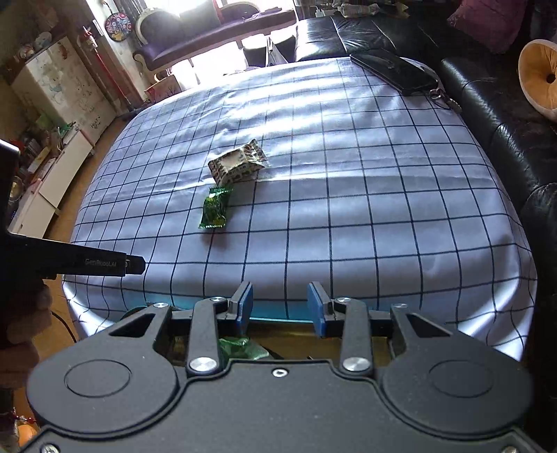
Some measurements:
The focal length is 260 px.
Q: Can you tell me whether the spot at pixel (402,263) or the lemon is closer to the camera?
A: Not in frame.
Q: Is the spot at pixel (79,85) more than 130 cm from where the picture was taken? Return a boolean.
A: True
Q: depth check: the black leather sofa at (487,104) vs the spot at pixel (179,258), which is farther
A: The black leather sofa at (487,104).
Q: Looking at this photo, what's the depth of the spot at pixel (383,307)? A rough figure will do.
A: Around 21 cm.
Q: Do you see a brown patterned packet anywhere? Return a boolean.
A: True
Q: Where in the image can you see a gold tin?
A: No gold tin in this image.
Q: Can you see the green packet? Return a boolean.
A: True
